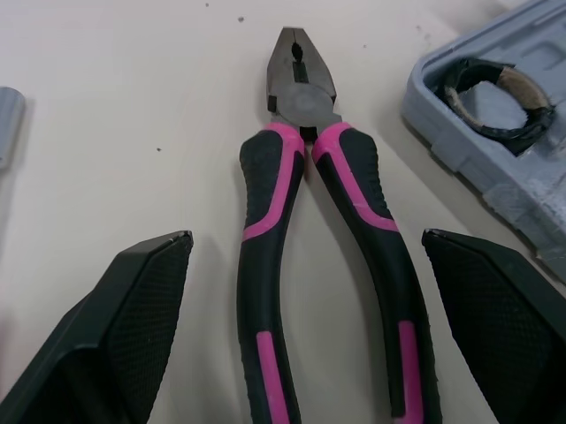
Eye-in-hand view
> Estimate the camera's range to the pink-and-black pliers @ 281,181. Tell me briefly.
Approximately 4 inches.
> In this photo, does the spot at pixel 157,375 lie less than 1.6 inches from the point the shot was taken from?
no
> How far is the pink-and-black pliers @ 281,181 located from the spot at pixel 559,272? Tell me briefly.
About 4 inches, straight-line.
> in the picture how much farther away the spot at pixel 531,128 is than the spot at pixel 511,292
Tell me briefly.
About 2 inches further away.
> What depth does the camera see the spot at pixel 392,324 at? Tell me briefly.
The depth is 4 inches.
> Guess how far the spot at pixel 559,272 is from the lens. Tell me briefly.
The spot at pixel 559,272 sits about 4 inches away.
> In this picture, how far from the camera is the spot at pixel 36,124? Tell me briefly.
Roughly 5 inches.
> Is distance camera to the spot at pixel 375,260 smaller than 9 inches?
yes
